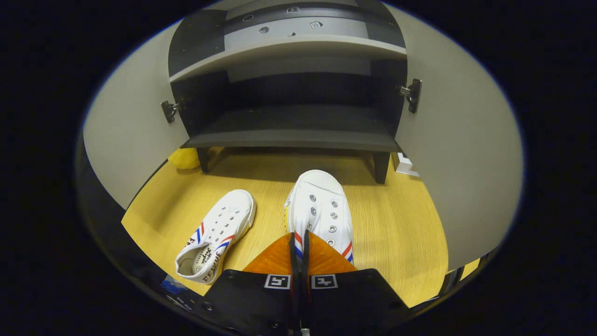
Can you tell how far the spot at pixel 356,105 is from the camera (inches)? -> 15.7 inches.
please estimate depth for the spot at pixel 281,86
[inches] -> 16.1 inches.
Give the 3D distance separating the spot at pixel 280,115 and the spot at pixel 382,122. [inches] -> 9.6 inches.
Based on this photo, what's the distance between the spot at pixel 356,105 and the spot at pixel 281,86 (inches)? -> 9.7 inches.
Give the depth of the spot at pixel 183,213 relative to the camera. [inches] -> 10.2 inches.
